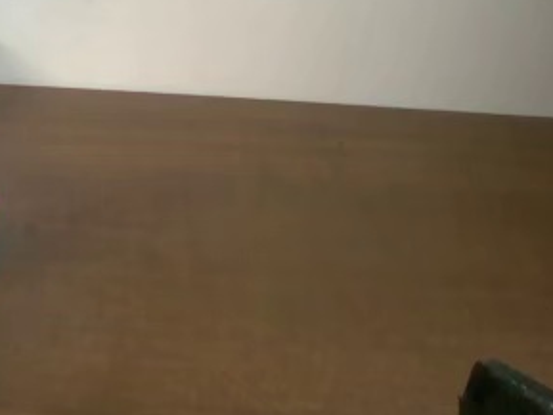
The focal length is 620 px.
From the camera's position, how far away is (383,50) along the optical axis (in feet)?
2.077

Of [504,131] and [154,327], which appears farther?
[504,131]

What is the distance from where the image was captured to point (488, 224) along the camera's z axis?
496 millimetres

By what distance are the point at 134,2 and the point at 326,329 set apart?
36.7cm

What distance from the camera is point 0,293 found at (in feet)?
1.126

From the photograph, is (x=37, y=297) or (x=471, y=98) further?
(x=471, y=98)

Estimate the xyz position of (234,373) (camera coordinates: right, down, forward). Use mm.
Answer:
(-23, 85, 328)

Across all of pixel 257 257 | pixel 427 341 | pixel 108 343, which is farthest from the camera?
pixel 257 257

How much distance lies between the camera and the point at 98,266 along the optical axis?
37.8 cm

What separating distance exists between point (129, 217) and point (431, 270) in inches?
8.04

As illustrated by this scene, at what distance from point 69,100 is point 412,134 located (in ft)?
1.079

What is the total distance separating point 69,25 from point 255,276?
0.334 metres

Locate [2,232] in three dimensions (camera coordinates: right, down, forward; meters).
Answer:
(-0.182, 0.018, 0.391)

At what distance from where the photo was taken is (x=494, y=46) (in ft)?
2.127

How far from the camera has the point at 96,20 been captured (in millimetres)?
571

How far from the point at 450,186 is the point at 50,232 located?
0.323m

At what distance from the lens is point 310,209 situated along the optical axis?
18.69 inches

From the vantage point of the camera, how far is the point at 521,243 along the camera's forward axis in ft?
1.574

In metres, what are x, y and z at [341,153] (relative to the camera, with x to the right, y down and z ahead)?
(0.054, -0.047, 0.560)

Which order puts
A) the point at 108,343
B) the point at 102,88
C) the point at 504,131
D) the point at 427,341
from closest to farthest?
1. the point at 108,343
2. the point at 427,341
3. the point at 102,88
4. the point at 504,131

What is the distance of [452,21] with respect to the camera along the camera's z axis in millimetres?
627

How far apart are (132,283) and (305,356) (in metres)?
0.109

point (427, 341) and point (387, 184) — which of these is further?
point (387, 184)
